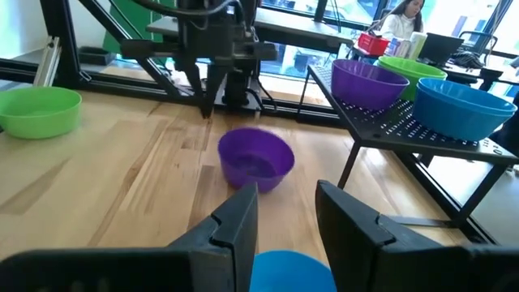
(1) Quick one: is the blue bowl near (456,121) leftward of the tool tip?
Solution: No
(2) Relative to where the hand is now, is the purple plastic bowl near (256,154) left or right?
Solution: Left
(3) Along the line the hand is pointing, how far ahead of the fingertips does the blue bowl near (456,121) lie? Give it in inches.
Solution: Roughly 9.0 in
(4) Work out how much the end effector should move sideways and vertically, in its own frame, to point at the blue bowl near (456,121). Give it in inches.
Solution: Right: 9.3 in, down: 1.2 in
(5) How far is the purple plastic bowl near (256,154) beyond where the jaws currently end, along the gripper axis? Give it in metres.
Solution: Roughly 0.329 m
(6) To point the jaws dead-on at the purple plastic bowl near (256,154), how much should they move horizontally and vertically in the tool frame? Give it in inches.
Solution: Left: 1.0 in, down: 4.6 in
